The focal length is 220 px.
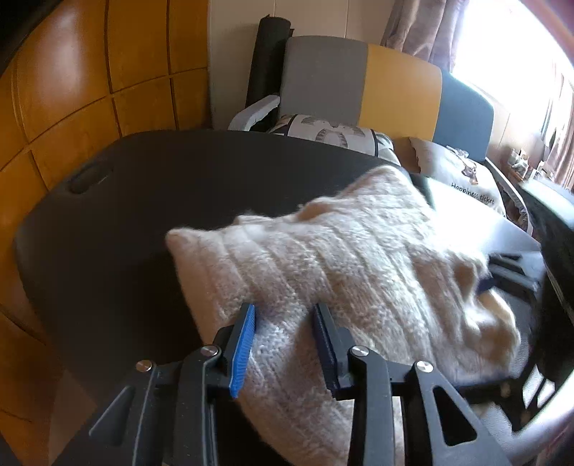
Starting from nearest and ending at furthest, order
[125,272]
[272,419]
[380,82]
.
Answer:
1. [272,419]
2. [125,272]
3. [380,82]

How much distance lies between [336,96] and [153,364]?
1.053 metres

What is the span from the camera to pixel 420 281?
137mm

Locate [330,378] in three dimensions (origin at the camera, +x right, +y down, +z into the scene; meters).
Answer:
(0.018, 0.049, 0.072)

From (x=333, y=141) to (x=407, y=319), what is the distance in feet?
2.293

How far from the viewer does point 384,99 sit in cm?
71.9

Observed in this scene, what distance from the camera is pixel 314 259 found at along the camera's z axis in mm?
135

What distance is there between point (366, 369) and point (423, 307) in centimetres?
9.1

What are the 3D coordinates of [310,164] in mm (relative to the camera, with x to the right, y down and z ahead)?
(50, -153, 379)

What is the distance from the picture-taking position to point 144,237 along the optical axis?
0.821 ft

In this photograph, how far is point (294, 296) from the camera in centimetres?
12.4

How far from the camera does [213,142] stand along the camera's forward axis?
445 mm

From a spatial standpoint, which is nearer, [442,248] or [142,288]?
[442,248]

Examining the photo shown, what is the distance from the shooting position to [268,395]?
0.095 metres

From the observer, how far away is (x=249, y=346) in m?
0.097

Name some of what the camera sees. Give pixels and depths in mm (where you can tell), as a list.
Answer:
- sofa (359,79): 696 mm
- dark oval table (144,186): 327 mm
- black roll (267,57)

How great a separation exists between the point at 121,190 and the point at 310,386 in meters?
0.429

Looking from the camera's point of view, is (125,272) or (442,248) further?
(125,272)
